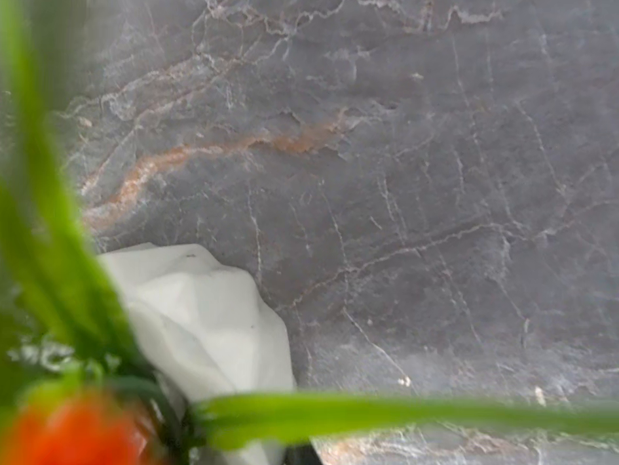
What's the distance to point 327,158 from the camera position?
(A) 15 centimeters (B) 26 centimeters (C) 73 centimeters (D) 43 centimeters
(A) 15 centimeters
how far point 416,285 from point 8,50
(A) 28 centimeters (B) 17 centimeters
(B) 17 centimeters
how far away is point 327,158 from point 445,313
(A) 6 centimeters (B) 3 centimeters
(A) 6 centimeters
What is the depth value of point 8,50?
(A) 9 centimeters (B) 15 centimeters
(B) 15 centimeters
How far does point 445,313 lie from the point of view of this shot?
(A) 10 centimeters (B) 15 centimeters
(B) 15 centimeters
So how far away from us is point 568,386 in this picture?
(A) 22 centimeters (B) 11 centimeters (C) 32 centimeters (D) 16 centimeters
(D) 16 centimeters
Would you say point 416,285 lies more than 8 centimeters from where the camera is?
(A) Yes (B) No
(A) Yes
